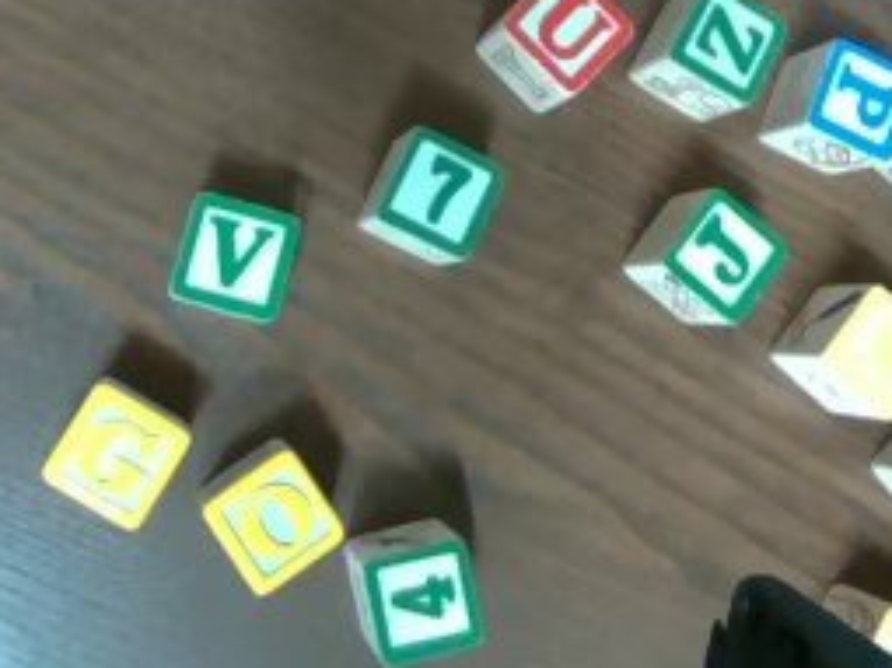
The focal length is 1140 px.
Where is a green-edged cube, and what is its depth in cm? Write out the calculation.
Location: (243, 239)
Opposite edges: (222, 313), (249, 204)
Span in the image = √((249 − 222)² + (313 − 204)²) = 112 px
Actual span ≈ 3.1 cm
Depth = focal length × actual span / span in the image = 1140 × 3.1 / 112 = 31.6 cm
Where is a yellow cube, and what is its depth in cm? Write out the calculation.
Location: (124, 445)
Opposite edges: (88, 504), (149, 402)
Span in the image = √((149 − 88)² + (504 − 402)²) = 119 px
Actual span ≈ 3.2 cm
Depth = focal length × actual span / span in the image = 1140 × 3.2 / 119 = 30.7 cm
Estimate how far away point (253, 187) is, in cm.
34.5
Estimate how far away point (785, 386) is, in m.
0.365
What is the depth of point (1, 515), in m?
0.329
